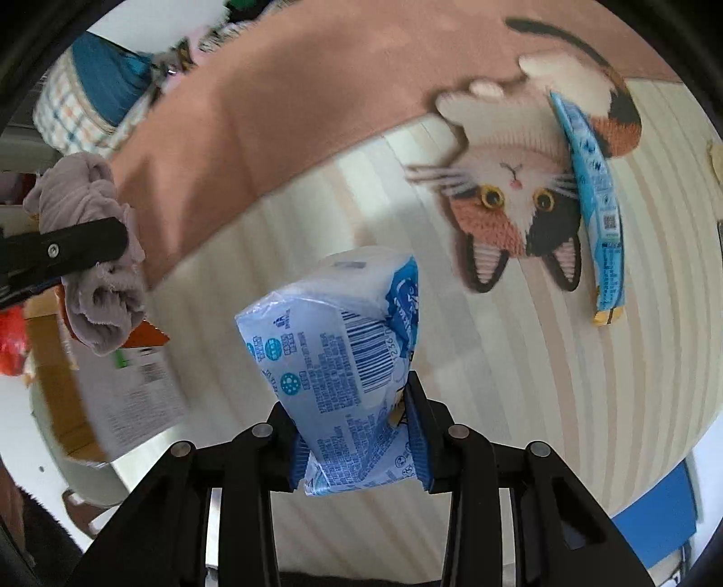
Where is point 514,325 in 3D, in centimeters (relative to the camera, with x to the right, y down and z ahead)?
(11.4, 1.4, 18.0)

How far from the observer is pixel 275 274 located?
214mm

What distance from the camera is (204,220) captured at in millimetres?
223

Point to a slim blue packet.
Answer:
(592,190)

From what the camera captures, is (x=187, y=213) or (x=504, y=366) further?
(x=187, y=213)

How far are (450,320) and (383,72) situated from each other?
0.212m

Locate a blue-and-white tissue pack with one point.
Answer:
(335,357)

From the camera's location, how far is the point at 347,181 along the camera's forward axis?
19.2cm

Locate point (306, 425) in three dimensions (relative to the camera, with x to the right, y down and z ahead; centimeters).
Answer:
(-1.6, 3.7, 8.0)

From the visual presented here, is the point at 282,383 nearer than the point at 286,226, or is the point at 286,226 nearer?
the point at 282,383

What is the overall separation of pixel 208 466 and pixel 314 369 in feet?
0.142

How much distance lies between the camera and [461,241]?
18.1 cm

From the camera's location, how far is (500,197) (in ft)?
0.557

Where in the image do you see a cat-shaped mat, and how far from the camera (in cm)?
(520, 181), 16.4 cm

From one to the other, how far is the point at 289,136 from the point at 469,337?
0.214m

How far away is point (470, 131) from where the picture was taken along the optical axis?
166 millimetres

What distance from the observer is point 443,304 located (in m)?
0.189

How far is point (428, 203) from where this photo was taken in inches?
7.18

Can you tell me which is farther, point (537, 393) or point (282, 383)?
point (537, 393)

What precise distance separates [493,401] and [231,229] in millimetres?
258
